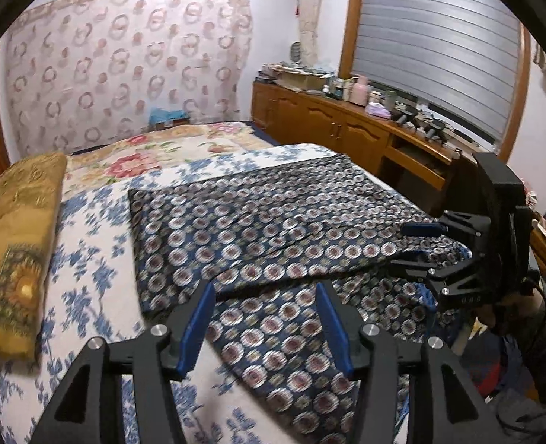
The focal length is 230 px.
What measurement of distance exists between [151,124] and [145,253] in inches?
75.52

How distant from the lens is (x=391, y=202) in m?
0.334

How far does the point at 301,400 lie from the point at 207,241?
0.151 m

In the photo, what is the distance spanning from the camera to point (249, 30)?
157.3cm

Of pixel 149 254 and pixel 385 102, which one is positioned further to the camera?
pixel 385 102

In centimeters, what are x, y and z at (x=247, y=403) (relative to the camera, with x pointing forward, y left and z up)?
(12.3, 1.7, -12.8)

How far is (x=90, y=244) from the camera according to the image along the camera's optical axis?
0.206m

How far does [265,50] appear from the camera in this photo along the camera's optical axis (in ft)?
5.955

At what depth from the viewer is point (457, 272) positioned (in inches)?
5.79

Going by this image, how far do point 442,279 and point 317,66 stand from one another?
2198 mm

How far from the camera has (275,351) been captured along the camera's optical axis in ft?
0.462

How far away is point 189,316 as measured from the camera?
0.083 metres

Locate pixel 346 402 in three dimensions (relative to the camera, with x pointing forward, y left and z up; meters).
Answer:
(0.109, -0.049, -0.116)

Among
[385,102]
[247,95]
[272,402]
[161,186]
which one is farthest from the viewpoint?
[247,95]

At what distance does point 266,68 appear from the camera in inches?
68.99

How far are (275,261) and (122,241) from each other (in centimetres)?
17.5

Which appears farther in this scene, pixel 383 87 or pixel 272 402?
pixel 383 87

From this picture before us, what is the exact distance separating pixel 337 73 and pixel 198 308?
2134 mm

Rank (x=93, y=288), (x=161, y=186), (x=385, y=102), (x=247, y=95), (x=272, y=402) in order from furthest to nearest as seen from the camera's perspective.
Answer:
1. (x=247, y=95)
2. (x=385, y=102)
3. (x=161, y=186)
4. (x=93, y=288)
5. (x=272, y=402)

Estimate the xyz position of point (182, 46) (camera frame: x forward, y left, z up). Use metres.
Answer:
(1.394, 0.746, 1.485)

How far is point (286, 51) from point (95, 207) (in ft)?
8.104

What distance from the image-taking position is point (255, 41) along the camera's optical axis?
5.569 ft

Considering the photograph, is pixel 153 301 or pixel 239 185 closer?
pixel 153 301
